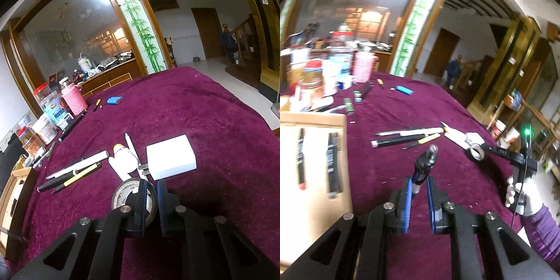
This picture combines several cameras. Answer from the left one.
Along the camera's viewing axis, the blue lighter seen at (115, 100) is 0.45 m out.
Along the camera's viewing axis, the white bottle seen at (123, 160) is 0.18 m out.
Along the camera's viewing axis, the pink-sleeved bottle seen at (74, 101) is 0.52 m out.
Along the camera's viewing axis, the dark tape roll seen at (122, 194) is 0.14 m out.
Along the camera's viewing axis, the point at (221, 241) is 0.04 m out.
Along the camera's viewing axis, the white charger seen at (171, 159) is 0.15 m out.
